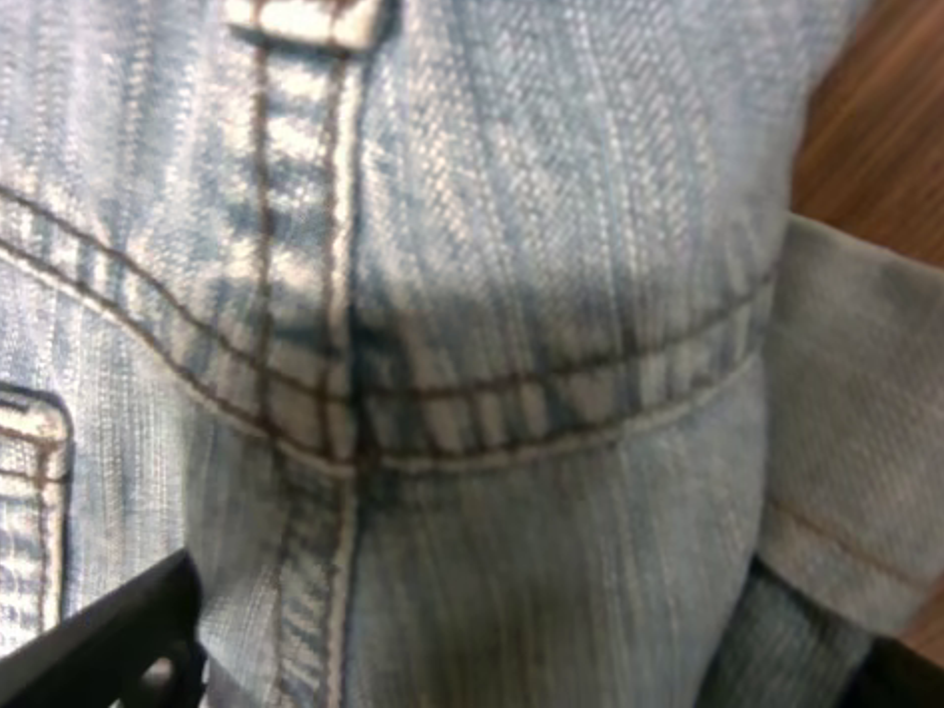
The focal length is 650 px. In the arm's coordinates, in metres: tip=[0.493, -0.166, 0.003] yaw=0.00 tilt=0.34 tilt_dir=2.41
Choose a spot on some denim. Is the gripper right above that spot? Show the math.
Denim: pixel (346, 300)
Going straight down, the gripper lands at: (468, 580)
Offset right in the image ≈ -0.005 m
Offset up in the image ≈ 0.045 m
Image right, in the arm's axes = (cos(yaw), sin(yaw)) = (cos(0.00), sin(0.00)) = (1.000, 0.000)
Image up, in the arm's axes = (-sin(yaw), cos(yaw)) = (0.000, 1.000)
Move = offset right × image right + offset up × image up = -0.005 × (1.000, 0.000) + 0.045 × (0.000, 1.000) = (-0.005, 0.045) m
New position = tip + move = (0.493, -0.166) + (-0.005, 0.045) = (0.488, -0.121) m
Distance to move = √((-0.005)² + 0.045²) = 0.045 m
Lined up (within 0.02 m)? 0.045 ≥ 0.02, so no
